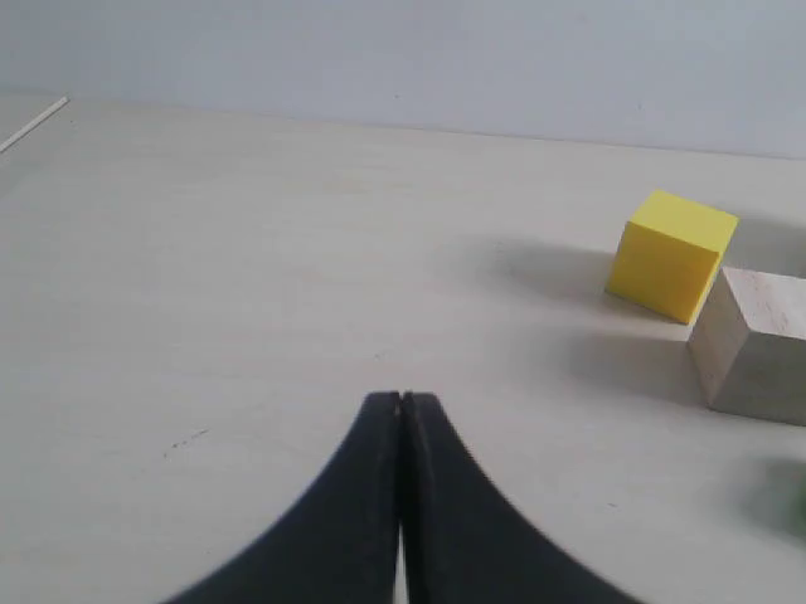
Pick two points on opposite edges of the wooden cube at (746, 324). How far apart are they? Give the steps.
Actual size ~ 8.5 cm
Opposite edges: (746, 269), (746, 415)
Size in pixels = 415 - 269 = 146 px
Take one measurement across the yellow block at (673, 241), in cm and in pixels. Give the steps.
Actual size ~ 8.2 cm
Opposite edges: (646, 308), (691, 201)
Size in pixels = sqrt((691 - 646)**2 + (308 - 201)**2) = 116 px
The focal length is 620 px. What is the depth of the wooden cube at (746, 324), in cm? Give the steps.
Distance = focal length * actual size / size in pixels = 620 * 8.5 / 146 = 36.1 cm
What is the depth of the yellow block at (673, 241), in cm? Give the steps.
Distance = focal length * actual size / size in pixels = 620 * 8.2 / 116 = 43.8 cm
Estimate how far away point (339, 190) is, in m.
0.543
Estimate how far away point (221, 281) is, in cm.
42.8
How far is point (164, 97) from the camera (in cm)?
65.7
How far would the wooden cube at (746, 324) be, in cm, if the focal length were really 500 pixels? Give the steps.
Distance = focal length * actual size / size in pixels = 500 * 8.5 / 146 = 29.1 cm
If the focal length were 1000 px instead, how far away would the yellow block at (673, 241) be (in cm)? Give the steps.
Distance = focal length * actual size / size in pixels = 1000 * 8.2 / 116 = 70.7 cm
